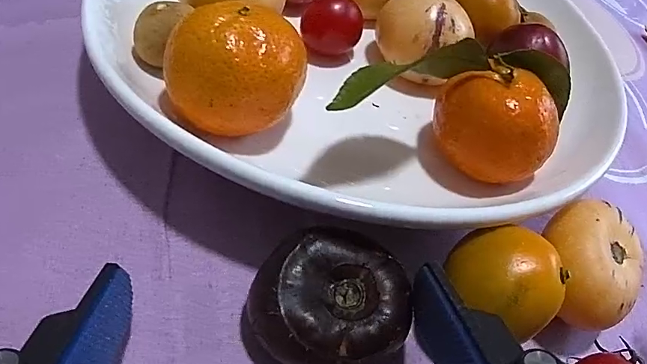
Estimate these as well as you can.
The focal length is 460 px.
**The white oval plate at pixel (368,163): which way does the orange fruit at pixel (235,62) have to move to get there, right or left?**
Right.

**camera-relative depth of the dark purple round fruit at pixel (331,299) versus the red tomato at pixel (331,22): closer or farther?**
Closer.

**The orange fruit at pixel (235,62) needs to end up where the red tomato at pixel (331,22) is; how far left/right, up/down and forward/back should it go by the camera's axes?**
3.5 cm right, 2.7 cm up, 5.0 cm forward.

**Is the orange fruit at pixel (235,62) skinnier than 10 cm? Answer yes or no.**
Yes.

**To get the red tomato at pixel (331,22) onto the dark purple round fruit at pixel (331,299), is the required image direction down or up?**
Down.

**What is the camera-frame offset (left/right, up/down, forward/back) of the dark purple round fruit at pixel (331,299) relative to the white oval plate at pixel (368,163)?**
1.9 cm left, 3.3 cm down, 4.8 cm back.

